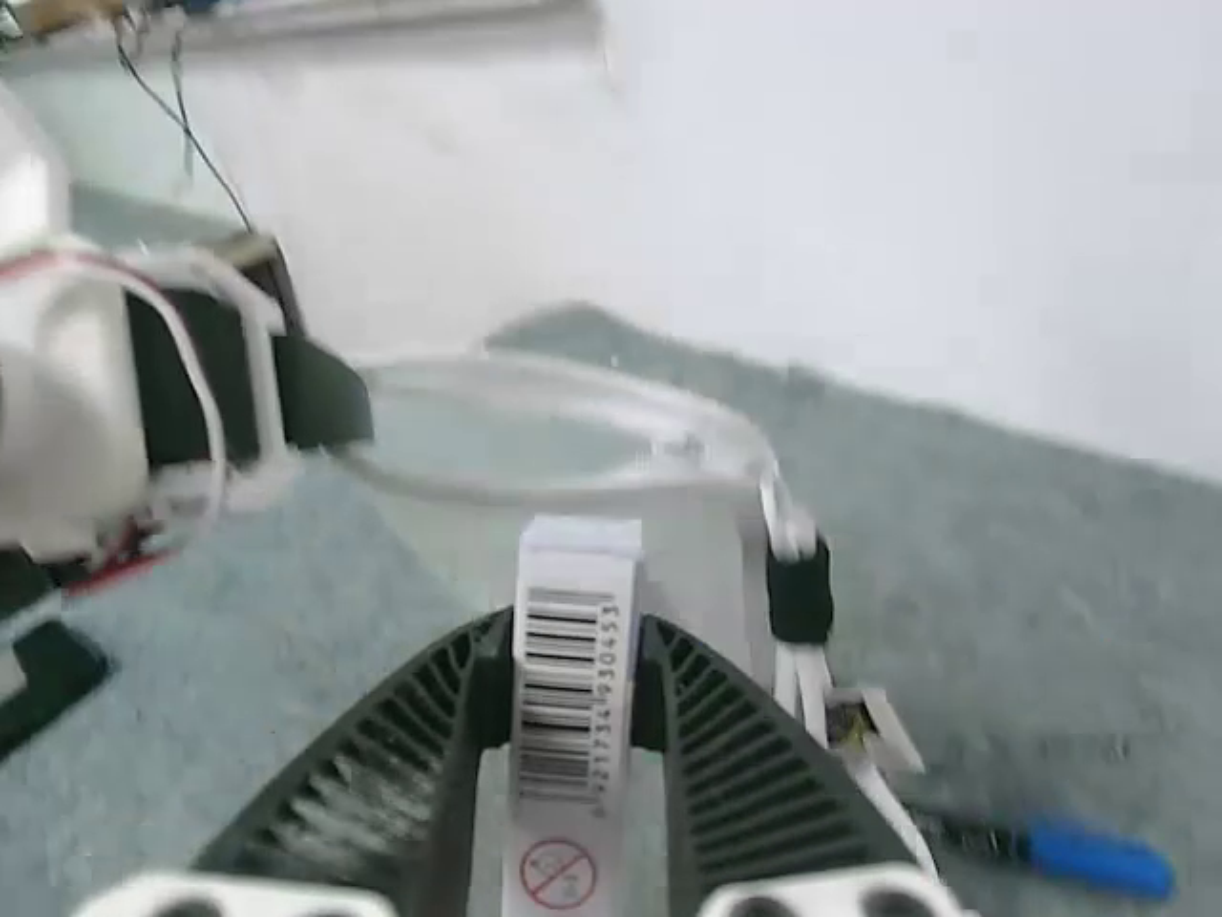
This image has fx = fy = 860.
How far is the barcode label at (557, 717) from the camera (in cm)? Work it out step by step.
Real size ≈ 1.6 cm
Endpoints: (513, 716), (631, 721)
Size in pixels = √((631 − 513)² + (721 − 716)²) = 118 px
Distance from the camera = focal length × real size ÷ size in pixels = 860 × 1.6 ÷ 118 = 11.7 cm
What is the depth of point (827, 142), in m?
0.510
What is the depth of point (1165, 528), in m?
0.380
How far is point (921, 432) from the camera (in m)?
0.458
